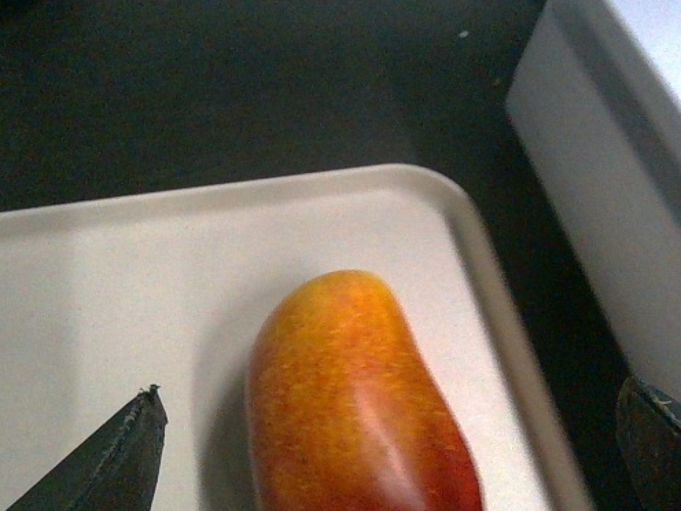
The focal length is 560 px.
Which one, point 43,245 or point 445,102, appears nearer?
point 43,245

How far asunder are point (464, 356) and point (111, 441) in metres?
0.148

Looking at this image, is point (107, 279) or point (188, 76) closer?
point (107, 279)

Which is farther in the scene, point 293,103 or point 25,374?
point 293,103

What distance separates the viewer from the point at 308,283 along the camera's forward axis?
172mm

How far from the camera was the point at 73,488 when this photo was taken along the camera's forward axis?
2.84 inches

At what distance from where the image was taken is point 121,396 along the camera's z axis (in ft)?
0.645

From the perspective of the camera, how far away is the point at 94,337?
0.677ft

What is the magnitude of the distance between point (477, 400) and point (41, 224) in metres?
0.187

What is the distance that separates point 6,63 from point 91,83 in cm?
4.8

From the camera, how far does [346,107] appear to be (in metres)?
0.275

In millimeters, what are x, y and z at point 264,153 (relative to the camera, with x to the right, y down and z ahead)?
(-35, -47, 258)

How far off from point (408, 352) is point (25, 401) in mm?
141

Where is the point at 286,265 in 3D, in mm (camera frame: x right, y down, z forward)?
(-22, 4, 224)

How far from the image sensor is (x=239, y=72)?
0.287m

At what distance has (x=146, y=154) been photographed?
25.5cm

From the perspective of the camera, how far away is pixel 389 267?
0.736 ft

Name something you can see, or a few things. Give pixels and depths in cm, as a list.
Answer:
- mango (360, 455): 12.8 cm
